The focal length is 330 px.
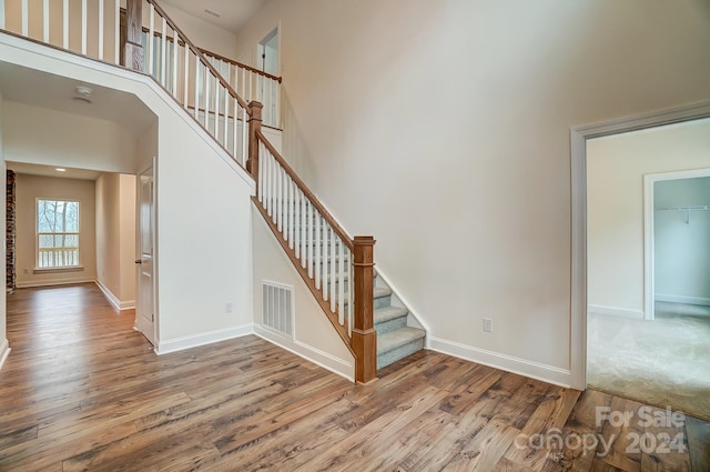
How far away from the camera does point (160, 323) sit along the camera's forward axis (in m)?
3.37

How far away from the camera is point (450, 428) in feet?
6.77

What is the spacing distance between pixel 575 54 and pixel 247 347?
3993 mm

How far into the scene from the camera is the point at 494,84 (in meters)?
2.94

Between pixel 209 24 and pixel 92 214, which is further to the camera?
pixel 92 214

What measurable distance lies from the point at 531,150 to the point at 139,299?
4679mm

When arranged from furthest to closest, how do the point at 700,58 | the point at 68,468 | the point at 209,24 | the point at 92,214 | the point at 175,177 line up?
the point at 92,214 → the point at 209,24 → the point at 175,177 → the point at 700,58 → the point at 68,468

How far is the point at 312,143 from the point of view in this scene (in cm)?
485

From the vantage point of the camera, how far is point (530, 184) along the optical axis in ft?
9.01

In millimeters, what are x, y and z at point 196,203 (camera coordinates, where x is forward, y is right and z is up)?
(3619, -1756, 357)

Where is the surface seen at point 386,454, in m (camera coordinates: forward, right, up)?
(1.82, 0.18, -1.22)

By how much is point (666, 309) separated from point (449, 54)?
517cm

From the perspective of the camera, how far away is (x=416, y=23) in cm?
349

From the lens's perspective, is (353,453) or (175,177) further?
(175,177)

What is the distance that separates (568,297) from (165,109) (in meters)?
4.14

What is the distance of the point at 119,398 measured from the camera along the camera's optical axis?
2441 mm

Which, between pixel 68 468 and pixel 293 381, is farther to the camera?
pixel 293 381

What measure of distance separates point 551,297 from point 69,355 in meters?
4.57

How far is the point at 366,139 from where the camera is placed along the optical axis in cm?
406

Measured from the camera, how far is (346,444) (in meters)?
1.90

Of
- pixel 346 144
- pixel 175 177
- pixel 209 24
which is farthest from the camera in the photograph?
pixel 209 24

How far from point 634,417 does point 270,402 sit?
98.2 inches

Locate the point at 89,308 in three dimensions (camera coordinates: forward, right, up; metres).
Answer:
(5.48, -4.47, -1.21)
